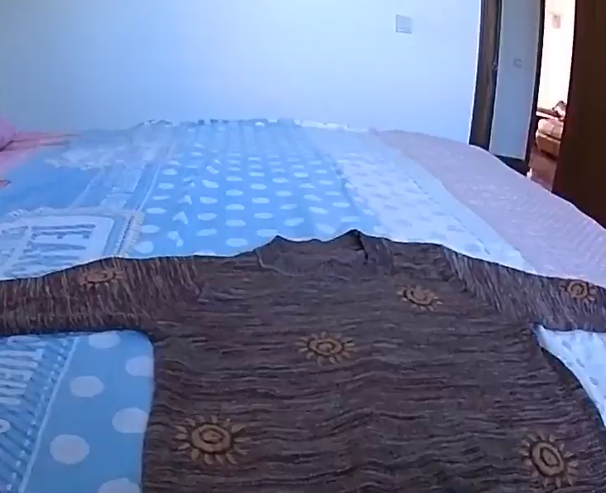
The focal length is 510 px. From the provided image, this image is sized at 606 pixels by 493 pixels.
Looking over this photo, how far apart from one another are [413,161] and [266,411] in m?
0.996

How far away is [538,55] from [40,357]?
4.743 metres

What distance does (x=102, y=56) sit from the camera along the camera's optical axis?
7.290 feet

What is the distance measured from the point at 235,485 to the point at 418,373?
20.2 centimetres

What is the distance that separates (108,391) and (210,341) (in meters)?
0.111

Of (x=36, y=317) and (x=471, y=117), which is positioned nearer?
(x=36, y=317)

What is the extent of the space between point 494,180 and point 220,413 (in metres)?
1.035

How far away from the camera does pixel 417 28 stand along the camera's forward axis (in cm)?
240.5

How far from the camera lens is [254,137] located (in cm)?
138.3

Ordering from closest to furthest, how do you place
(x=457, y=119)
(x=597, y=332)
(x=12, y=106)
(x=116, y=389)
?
1. (x=116, y=389)
2. (x=597, y=332)
3. (x=12, y=106)
4. (x=457, y=119)

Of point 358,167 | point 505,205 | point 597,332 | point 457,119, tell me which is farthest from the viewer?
point 457,119

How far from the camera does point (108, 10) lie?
2145 mm

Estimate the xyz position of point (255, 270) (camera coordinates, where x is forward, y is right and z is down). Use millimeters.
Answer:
(604, -57, 29)

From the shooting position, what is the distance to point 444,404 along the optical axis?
1.309 feet

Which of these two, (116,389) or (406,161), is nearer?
(116,389)

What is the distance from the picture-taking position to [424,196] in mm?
971

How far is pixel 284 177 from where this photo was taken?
99.1 centimetres

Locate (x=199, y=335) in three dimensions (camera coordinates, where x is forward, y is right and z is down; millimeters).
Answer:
(468, -97, 84)

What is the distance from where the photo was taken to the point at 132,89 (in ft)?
7.564

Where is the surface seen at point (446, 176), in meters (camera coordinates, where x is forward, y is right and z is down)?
(1.144, 0.333, -0.168)

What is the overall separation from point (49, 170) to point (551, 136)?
4801 millimetres

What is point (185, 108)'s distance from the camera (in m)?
2.381
